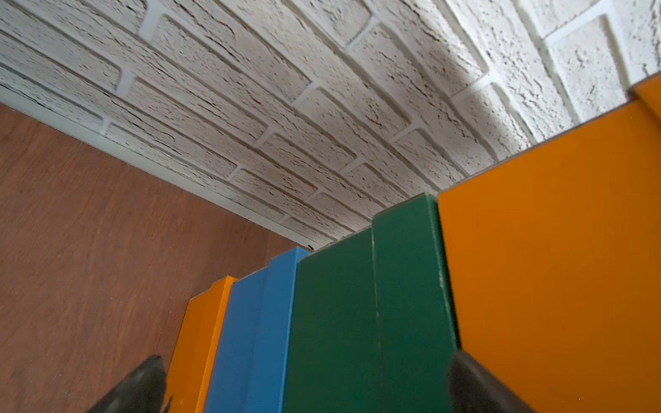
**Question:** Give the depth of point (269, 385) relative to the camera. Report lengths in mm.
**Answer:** 195 millimeters or so.

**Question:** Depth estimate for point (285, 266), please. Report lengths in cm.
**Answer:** Estimated at 23.9 centimeters.

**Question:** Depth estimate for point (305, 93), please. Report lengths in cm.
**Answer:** Roughly 34.8 centimeters.

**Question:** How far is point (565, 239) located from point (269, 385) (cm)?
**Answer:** 18.4 centimeters or so.

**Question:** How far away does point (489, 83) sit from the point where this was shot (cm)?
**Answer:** Roughly 33.5 centimeters from the viewpoint.

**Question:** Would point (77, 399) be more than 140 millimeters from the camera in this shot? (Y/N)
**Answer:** Y.

